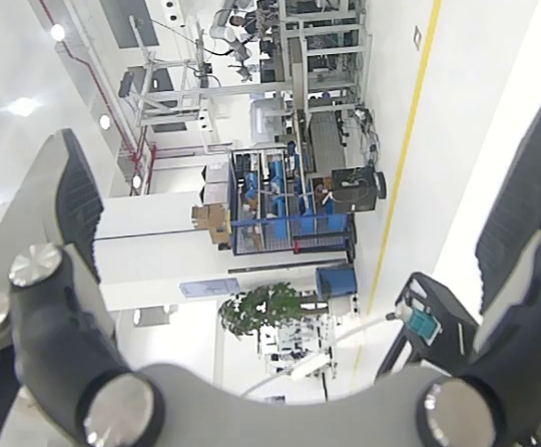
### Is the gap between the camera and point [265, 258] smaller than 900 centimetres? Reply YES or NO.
YES

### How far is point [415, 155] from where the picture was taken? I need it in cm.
295

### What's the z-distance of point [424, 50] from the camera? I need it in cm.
246

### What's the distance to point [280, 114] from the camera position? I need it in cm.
471

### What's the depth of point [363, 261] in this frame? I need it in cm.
548

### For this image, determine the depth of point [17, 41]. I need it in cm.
537

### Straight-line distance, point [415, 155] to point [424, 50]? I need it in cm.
75

